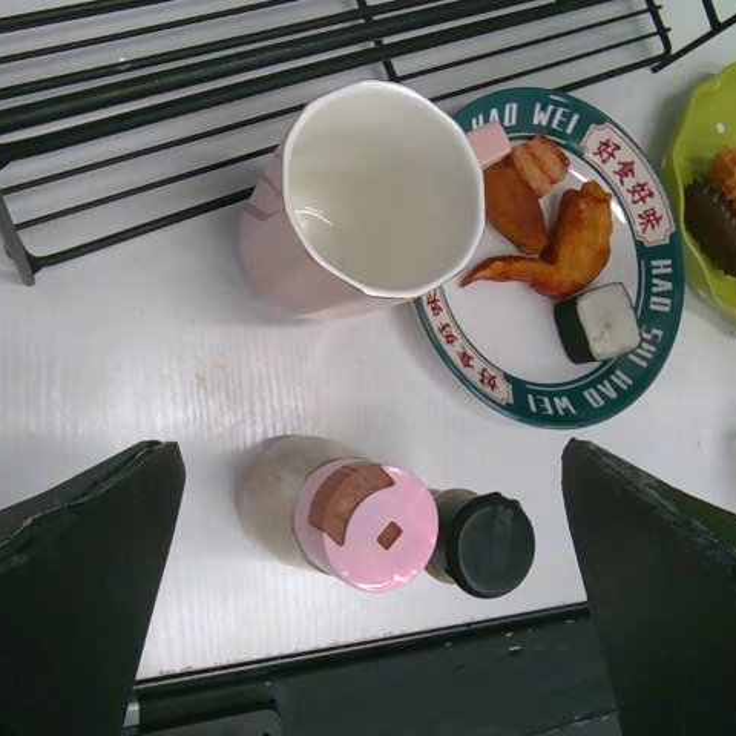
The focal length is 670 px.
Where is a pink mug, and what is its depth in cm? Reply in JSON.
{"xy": [364, 210], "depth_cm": 31.4}
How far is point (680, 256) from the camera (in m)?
0.42
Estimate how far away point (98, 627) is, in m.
0.11
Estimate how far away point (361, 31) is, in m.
0.36
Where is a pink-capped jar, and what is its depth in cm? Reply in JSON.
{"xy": [336, 509], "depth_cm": 24.1}
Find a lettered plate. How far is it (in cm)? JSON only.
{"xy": [486, 321], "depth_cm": 38.5}
